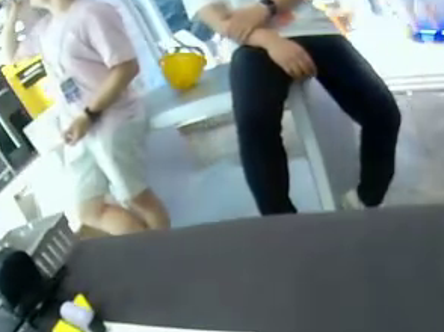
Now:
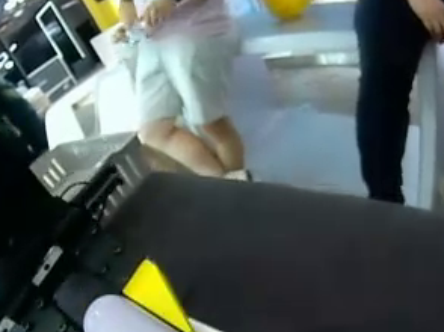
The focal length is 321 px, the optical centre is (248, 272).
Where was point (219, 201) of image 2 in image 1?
[126, 249]
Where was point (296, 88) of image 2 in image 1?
[214, 147]
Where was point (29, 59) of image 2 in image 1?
out of view
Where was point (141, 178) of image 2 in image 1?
[72, 246]
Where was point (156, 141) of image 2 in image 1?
[90, 219]
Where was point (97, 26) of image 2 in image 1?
[28, 114]
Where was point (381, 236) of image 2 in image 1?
[223, 242]
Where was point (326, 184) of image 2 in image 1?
hidden
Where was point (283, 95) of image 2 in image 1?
[200, 157]
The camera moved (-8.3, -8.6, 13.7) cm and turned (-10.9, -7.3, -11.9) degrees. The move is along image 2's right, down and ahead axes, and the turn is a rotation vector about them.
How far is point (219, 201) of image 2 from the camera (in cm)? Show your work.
In image 1: (126, 249)
Lens distortion: too large to triangulate
Depth ≈ 37.7 cm
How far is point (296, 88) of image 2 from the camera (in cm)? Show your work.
In image 1: (214, 147)
Lens distortion: too large to triangulate
Depth ≈ 203.9 cm
